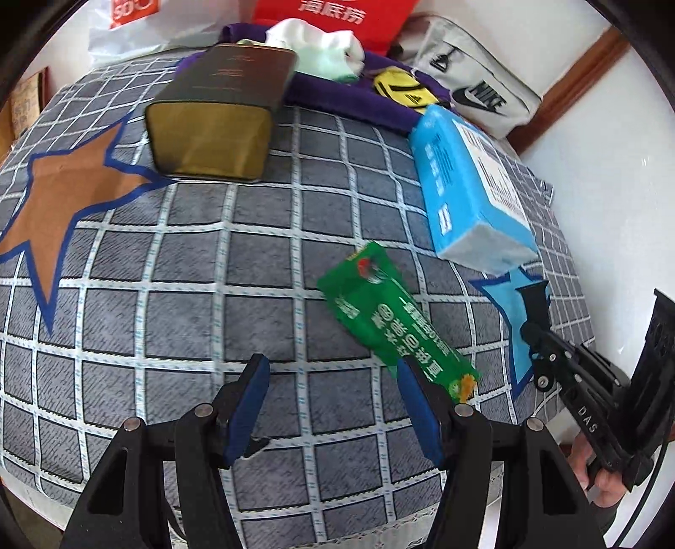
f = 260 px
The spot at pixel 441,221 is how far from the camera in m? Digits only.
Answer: 0.18
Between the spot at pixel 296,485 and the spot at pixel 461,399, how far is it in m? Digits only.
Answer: 0.12
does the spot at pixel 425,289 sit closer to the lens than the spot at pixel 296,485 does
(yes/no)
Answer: no
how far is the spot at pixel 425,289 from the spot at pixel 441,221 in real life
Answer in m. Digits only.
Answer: 0.06
